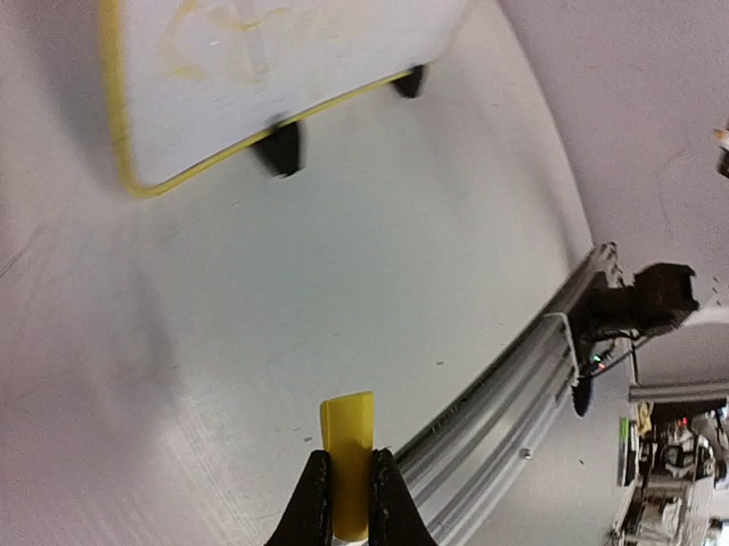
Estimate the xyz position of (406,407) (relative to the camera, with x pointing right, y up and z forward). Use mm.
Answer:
(35, -96, 249)

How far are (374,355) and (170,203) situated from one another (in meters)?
0.15

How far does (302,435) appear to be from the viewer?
0.652 ft

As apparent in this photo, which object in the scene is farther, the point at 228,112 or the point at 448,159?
the point at 448,159

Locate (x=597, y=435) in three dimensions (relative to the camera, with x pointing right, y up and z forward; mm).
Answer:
(364, -253, 465)

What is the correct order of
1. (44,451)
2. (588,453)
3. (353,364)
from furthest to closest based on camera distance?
(588,453)
(353,364)
(44,451)

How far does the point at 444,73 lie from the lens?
367mm

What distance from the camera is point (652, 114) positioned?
1.582 ft

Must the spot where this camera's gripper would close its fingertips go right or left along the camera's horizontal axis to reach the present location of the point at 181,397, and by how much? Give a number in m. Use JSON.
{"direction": "left", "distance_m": 0.082}

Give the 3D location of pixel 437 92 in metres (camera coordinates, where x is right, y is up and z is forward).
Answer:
(0.082, 0.171, 0.350)

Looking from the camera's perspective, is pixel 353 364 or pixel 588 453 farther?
pixel 588 453

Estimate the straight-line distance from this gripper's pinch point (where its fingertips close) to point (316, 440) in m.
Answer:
0.12

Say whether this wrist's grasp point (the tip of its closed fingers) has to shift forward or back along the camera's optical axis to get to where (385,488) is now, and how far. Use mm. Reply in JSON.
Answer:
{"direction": "back", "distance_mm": 22}

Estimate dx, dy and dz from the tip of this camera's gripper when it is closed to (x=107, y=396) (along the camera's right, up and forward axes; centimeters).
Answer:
(-11.0, -0.6, 4.8)

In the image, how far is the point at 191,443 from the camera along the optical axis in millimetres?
161

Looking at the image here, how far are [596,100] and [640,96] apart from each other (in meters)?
0.08

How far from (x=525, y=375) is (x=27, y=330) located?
0.38m

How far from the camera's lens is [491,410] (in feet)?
0.97

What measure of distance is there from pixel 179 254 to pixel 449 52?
14.63 inches

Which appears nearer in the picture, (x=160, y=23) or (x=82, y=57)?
(x=160, y=23)

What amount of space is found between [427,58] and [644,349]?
0.69 metres

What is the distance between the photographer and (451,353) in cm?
28.9

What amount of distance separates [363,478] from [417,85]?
0.958 ft

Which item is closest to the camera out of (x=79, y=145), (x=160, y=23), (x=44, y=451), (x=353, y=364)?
(x=160, y=23)

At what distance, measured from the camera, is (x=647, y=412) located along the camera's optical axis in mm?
1169

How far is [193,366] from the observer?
0.17 metres

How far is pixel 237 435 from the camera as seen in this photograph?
0.578ft
